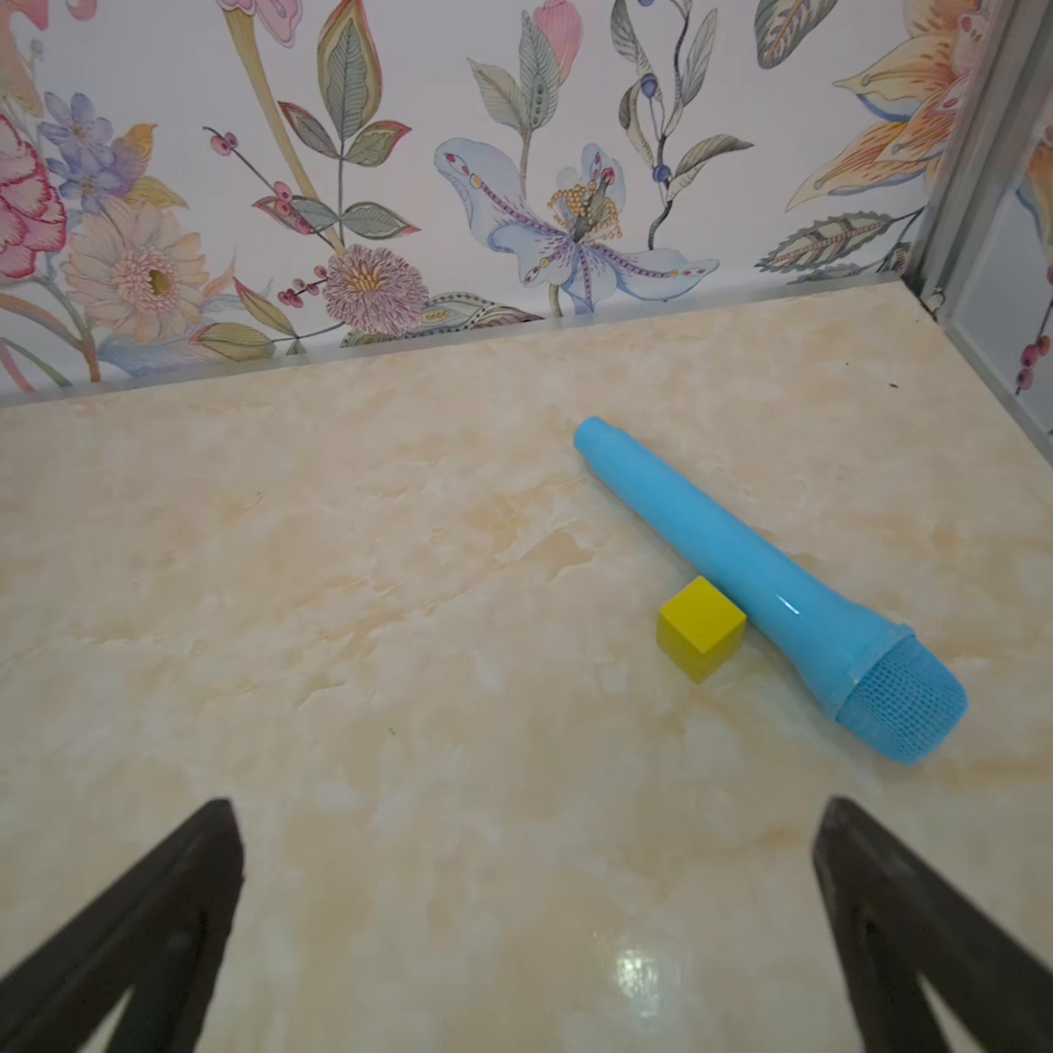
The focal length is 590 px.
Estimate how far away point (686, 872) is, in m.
0.24
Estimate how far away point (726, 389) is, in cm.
42.7
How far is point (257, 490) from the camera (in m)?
0.42
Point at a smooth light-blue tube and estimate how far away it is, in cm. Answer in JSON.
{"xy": [829, 633], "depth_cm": 25.3}
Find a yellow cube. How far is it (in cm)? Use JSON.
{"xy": [700, 623], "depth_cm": 27.9}
